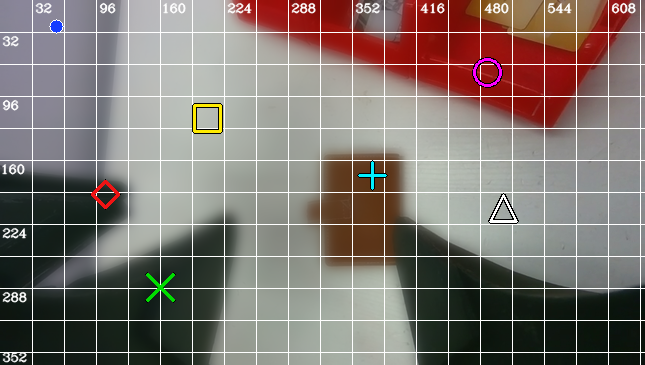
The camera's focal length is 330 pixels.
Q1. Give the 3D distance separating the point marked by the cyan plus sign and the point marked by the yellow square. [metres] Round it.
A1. roughly 0.28 meters

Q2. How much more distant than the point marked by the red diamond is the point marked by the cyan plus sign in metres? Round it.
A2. It's 0.07 meters farther away.

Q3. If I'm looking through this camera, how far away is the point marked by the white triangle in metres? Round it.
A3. It's roughly 0.28 meters from the lens.

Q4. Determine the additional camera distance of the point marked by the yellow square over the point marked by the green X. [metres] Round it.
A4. By about 0.40 meters.

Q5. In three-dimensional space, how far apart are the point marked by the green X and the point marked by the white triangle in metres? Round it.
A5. Around 0.28 meters.

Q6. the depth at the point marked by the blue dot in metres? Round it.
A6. About 0.58 meters.

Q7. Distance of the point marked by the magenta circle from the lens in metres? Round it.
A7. Depth: 0.25 meters.

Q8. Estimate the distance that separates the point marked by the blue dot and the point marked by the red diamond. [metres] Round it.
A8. Somewhere around 0.53 meters.

